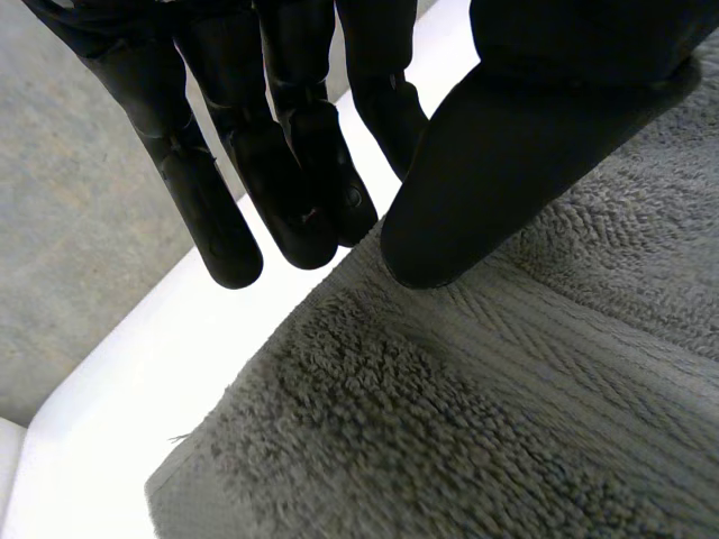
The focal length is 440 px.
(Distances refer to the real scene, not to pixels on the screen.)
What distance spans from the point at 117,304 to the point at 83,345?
2.60 inches

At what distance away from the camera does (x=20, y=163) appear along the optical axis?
1.611 feet

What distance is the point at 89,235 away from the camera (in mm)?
544

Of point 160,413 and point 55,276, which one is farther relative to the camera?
point 55,276

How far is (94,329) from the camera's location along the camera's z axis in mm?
573

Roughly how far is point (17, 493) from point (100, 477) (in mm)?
159

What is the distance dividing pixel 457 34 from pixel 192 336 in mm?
486

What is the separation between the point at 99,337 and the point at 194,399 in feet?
1.097

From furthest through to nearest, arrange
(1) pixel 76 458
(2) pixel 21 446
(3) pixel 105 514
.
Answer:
(2) pixel 21 446 > (1) pixel 76 458 > (3) pixel 105 514

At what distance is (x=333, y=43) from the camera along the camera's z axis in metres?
0.645

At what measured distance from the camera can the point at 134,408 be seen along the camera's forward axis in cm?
38.2

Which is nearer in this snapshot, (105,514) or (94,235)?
(105,514)

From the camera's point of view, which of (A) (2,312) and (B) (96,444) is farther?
(A) (2,312)

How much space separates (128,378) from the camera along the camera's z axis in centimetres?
43.3

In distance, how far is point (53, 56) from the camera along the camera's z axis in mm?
483

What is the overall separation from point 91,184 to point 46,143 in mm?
61

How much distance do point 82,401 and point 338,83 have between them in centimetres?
53.9

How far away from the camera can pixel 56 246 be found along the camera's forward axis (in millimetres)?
529

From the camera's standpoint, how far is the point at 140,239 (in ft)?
1.889

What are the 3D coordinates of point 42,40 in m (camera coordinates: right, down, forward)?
(-0.345, -0.252, 0.475)

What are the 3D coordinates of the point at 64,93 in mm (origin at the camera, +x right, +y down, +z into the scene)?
(-336, -204, 496)

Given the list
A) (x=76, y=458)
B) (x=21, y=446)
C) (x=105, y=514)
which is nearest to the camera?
(x=105, y=514)

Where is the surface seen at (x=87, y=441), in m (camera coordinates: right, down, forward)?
(-0.248, 0.153, 0.395)
